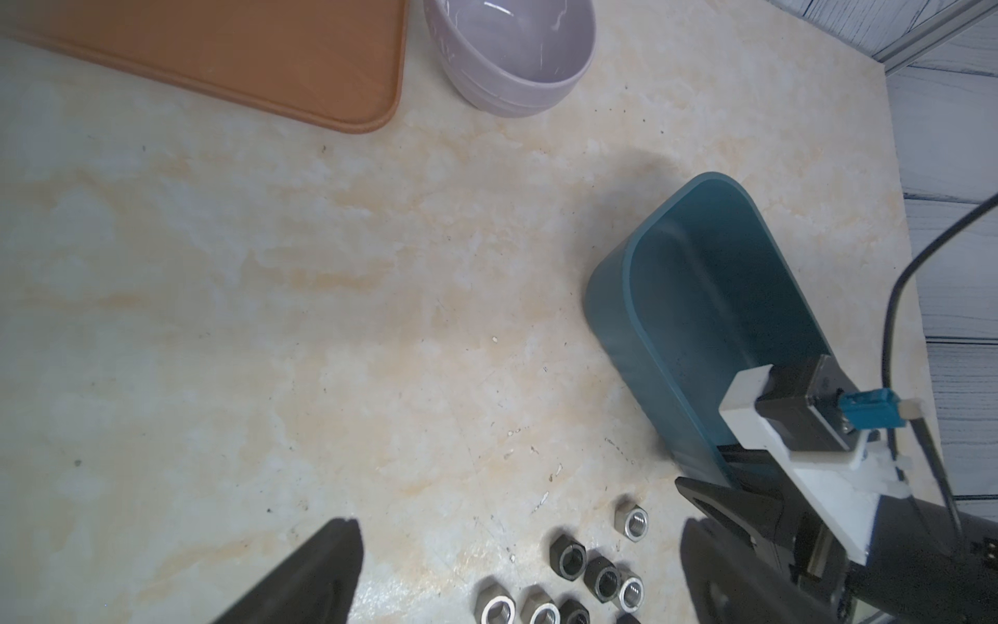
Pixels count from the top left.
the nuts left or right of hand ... right
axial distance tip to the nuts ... 9.4 centimetres
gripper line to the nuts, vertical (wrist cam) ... down: 18.7 centimetres
